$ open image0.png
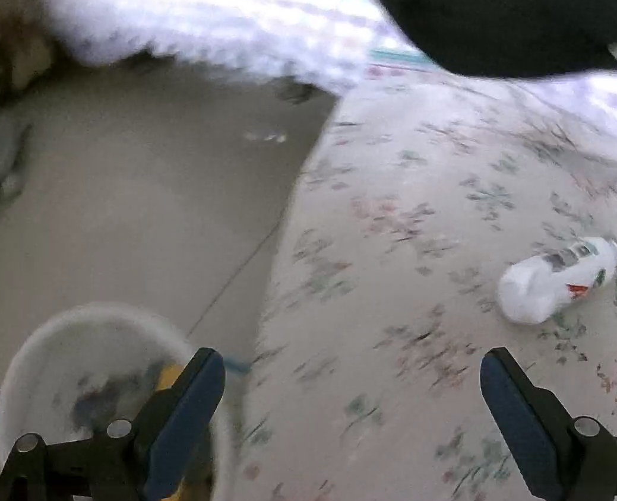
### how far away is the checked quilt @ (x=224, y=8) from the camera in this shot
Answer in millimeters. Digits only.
456

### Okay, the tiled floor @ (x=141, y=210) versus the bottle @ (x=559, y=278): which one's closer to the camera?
bottle

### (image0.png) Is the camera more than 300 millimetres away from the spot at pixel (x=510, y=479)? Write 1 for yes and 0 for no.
0

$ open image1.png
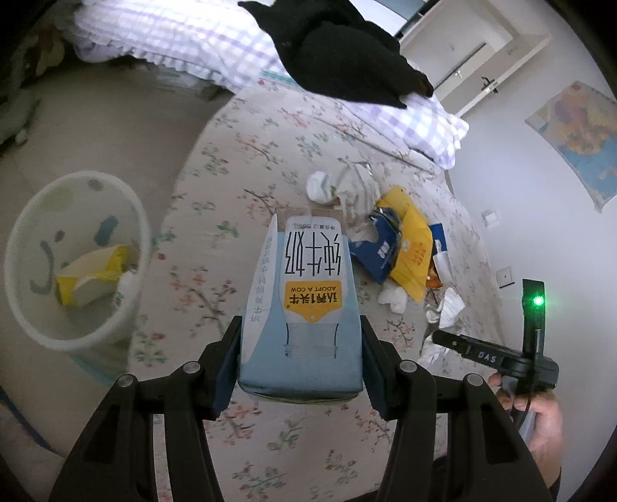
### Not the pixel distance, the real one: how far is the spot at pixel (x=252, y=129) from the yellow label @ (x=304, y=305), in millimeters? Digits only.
278

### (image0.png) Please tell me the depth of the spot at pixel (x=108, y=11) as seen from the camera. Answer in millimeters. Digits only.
593

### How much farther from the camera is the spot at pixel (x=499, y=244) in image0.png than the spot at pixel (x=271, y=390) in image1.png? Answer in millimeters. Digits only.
147

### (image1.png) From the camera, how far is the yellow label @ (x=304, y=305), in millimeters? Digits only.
102

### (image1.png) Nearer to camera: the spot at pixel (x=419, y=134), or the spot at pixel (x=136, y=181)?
spot at pixel (x=419, y=134)

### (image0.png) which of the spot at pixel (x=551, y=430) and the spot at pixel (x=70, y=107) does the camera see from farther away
spot at pixel (x=70, y=107)

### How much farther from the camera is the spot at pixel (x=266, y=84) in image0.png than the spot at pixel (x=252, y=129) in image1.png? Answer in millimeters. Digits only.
544

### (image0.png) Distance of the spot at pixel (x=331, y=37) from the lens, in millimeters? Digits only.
406

